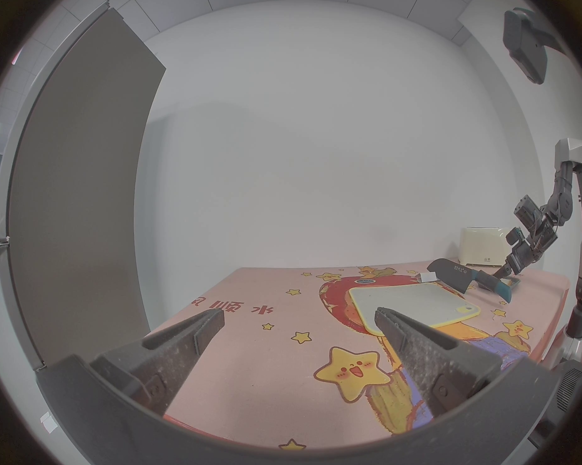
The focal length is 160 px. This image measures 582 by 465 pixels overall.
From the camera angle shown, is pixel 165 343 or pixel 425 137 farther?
pixel 425 137

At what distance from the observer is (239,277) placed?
521 mm

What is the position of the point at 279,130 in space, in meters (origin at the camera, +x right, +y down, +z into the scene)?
(-0.049, -0.430, 0.621)

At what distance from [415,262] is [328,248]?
1.367ft

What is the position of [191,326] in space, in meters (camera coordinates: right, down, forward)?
(-0.051, 0.049, 0.070)

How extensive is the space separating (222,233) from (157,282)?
18.09 inches

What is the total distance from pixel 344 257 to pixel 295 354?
1.626 feet

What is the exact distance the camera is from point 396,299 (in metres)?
0.315

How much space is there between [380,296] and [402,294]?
0.191 ft

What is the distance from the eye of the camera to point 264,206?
636mm

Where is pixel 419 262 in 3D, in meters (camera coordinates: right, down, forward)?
(0.577, 0.136, 0.614)

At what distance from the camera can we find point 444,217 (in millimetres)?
616

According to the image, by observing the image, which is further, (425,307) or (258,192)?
(258,192)

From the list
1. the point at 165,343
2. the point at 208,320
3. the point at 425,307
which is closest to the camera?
the point at 165,343

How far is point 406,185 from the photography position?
2.029 feet

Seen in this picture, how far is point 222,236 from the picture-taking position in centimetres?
64.4

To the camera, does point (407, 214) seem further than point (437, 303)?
Yes

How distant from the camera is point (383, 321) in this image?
0.281 feet

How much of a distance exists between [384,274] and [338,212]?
0.941 ft

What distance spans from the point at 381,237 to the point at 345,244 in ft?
0.524

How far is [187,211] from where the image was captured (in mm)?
645

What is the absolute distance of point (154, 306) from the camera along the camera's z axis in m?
0.668

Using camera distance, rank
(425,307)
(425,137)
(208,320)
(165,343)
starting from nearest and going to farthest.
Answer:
(165,343) → (208,320) → (425,307) → (425,137)
